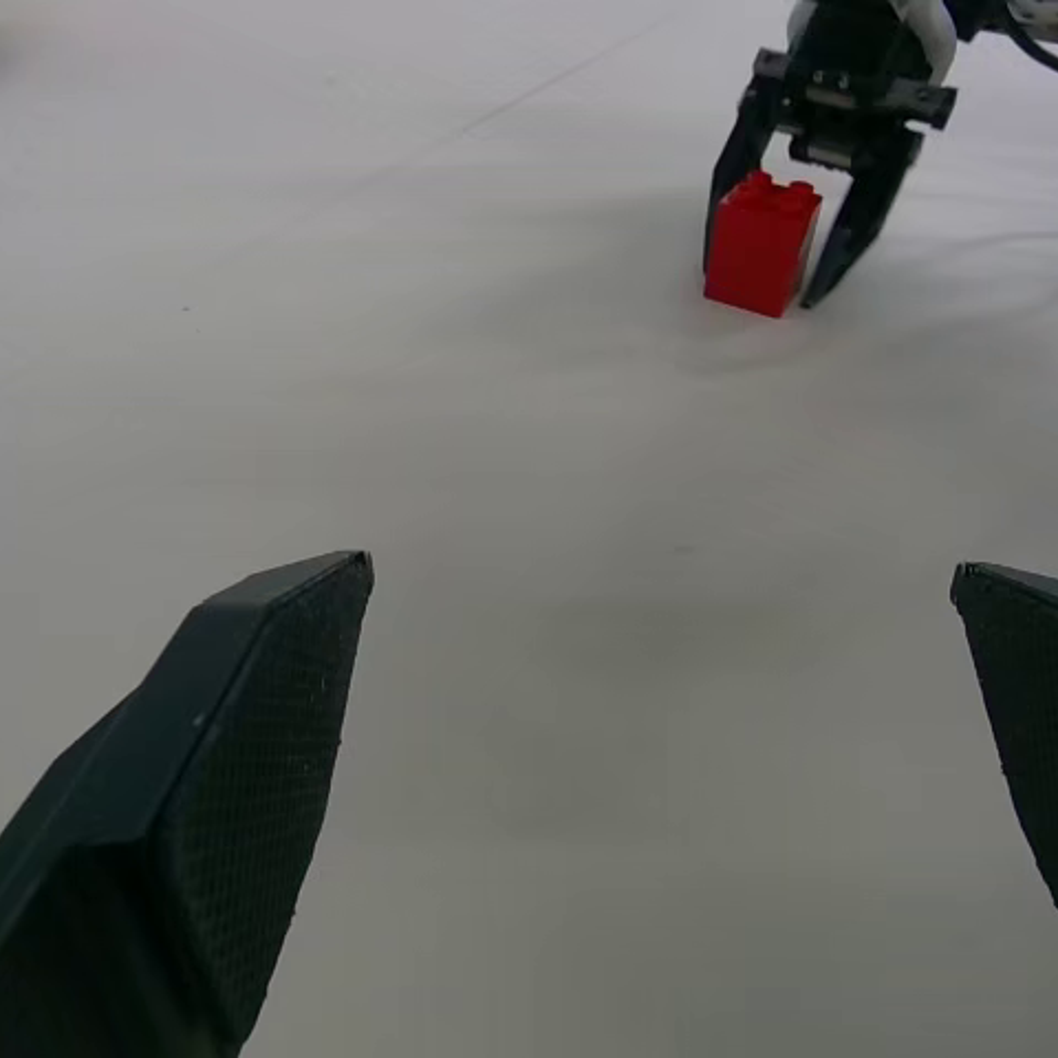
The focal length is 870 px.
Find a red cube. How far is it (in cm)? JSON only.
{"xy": [763, 230], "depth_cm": 32.2}
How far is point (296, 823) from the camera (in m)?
0.08
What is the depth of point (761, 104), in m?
0.34
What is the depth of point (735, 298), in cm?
34.1
